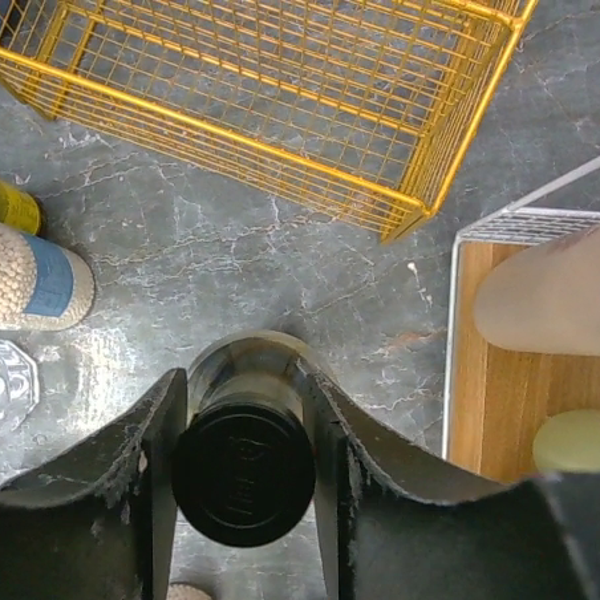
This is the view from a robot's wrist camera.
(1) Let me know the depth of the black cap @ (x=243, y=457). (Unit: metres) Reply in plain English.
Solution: The black cap @ (x=243, y=457) sits 0.109 metres from the camera.
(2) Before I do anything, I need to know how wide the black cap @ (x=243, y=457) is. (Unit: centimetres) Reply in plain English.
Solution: From the image, the width of the black cap @ (x=243, y=457) is estimated at 3.0 centimetres.
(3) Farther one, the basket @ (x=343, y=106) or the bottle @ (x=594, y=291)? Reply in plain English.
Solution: Of the basket @ (x=343, y=106) and the bottle @ (x=594, y=291), the one farther from the camera is the basket.
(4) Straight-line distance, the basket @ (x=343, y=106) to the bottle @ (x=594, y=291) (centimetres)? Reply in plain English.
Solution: Measured in 3D, the distance from the basket @ (x=343, y=106) to the bottle @ (x=594, y=291) is 21.3 centimetres.
